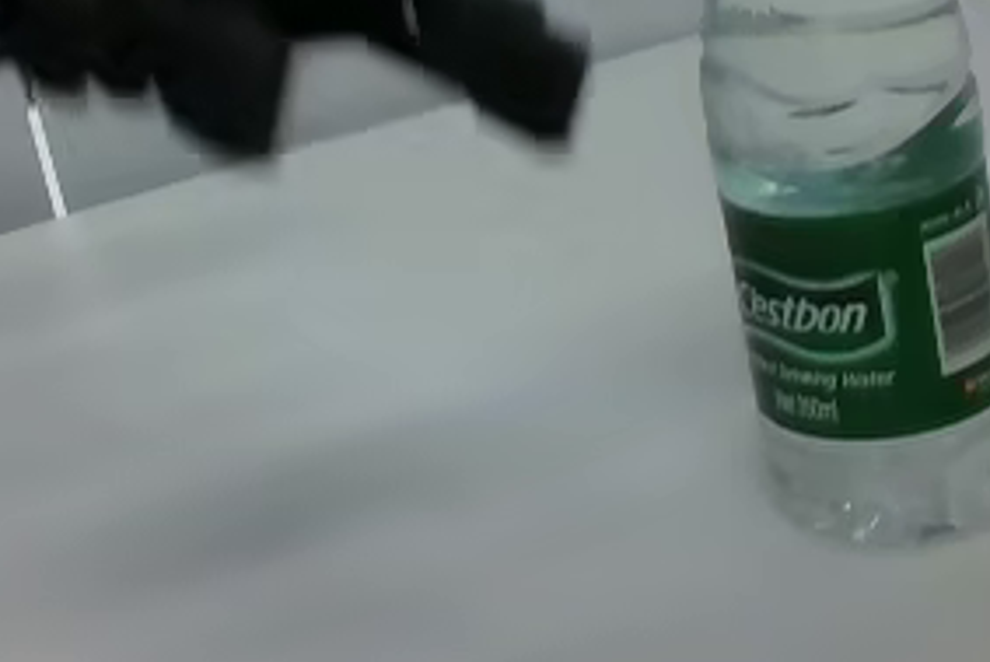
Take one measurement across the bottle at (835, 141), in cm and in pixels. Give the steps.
Actual size ≈ 5.8 cm
Edges: (714, 162), (979, 118)
Apparent size = sqrt((979 - 714)^2 + (162 - 118)^2) = 269 px
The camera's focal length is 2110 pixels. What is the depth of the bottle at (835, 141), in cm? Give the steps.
Distance from the camera = focal length * actual size / apparent size = 2110 * 5.8 / 269 = 45.5 cm
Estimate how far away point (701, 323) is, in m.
0.621
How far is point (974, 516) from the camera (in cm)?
47.3
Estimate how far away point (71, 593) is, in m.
0.536
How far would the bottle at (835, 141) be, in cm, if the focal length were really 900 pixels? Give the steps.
Distance from the camera = focal length * actual size / apparent size = 900 * 5.8 / 269 = 19.4 cm
